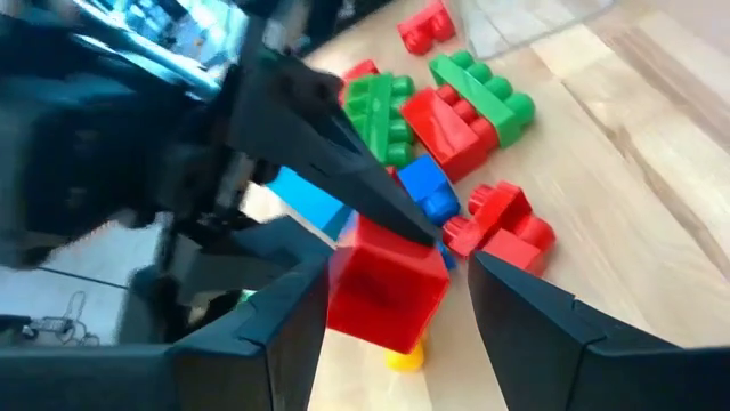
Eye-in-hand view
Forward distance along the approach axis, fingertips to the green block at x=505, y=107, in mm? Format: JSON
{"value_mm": 220}
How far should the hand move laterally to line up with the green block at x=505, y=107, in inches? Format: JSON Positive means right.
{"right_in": 4.1}
